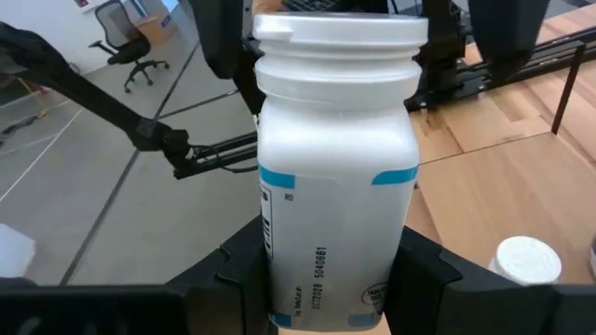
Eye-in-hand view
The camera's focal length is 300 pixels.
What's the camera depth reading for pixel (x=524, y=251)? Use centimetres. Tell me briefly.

Looks like 25.4 centimeters.

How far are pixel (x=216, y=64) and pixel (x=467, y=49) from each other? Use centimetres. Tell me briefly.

Best guess: 78.7 centimeters.

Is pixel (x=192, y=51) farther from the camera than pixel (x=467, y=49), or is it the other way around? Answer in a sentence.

Pixel (x=192, y=51) is further.

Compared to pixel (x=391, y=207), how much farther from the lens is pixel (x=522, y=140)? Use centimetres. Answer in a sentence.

Pixel (x=522, y=140) sits 36.7 centimeters further back.

